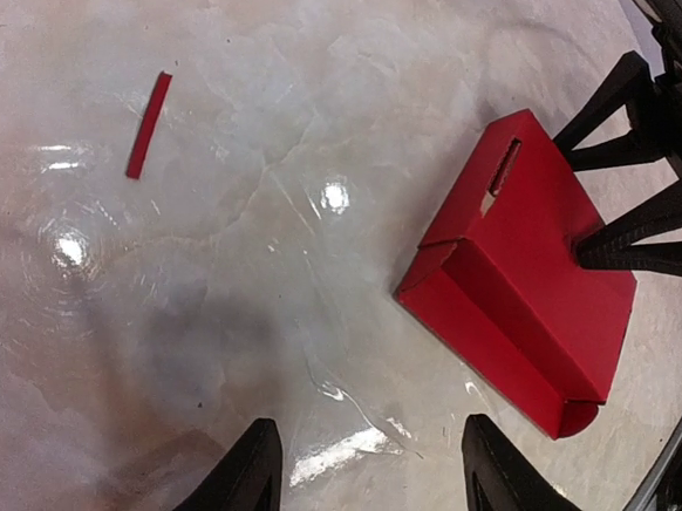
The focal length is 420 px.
Q: Which direction, left or right, in the camera's frame, would you tell someone to slide the gripper so it sits level with the thin red card strip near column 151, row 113 side to side?
A: left
Q: For the thin red card strip to switch to the other side of the gripper, must it move left or right in the camera's view?
A: right
